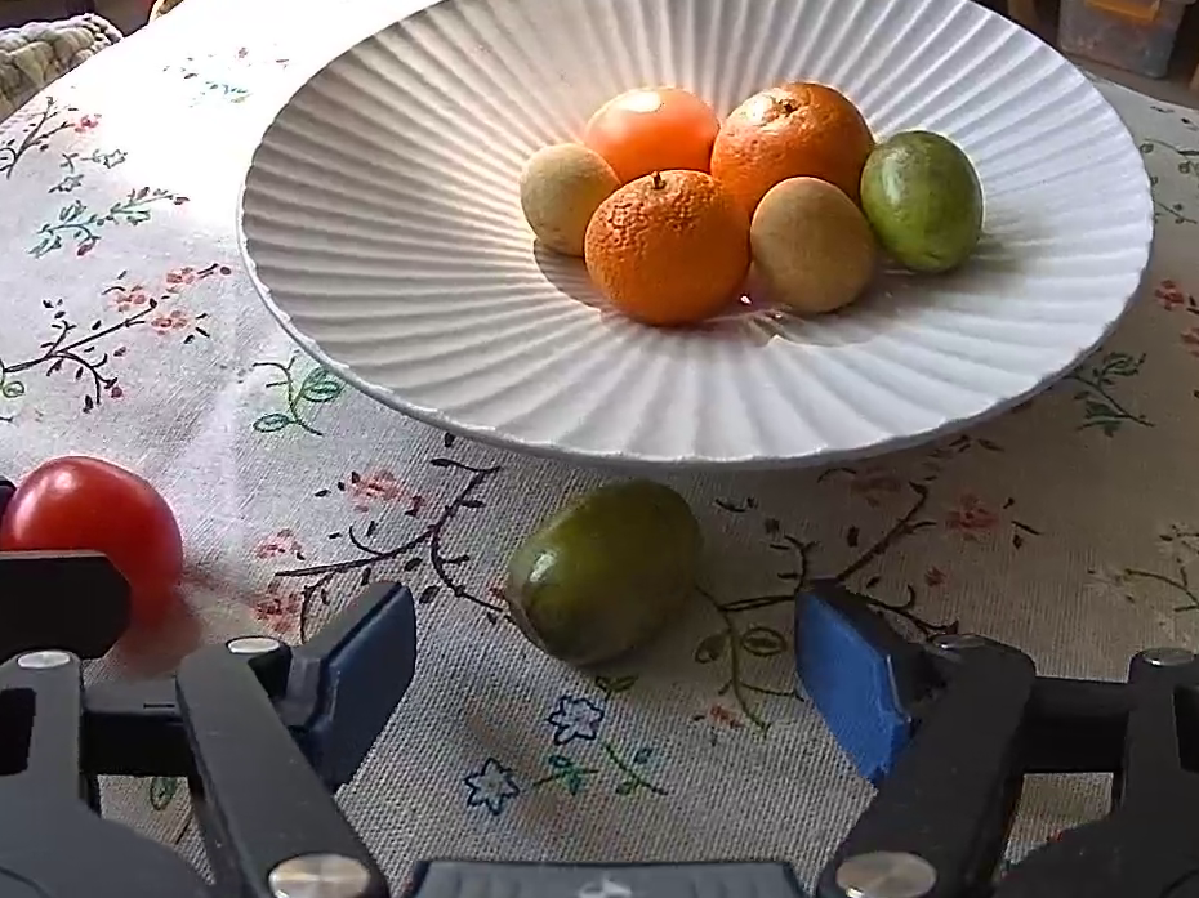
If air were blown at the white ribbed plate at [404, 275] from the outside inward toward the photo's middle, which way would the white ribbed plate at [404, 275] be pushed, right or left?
right
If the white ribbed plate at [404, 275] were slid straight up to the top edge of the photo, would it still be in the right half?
no
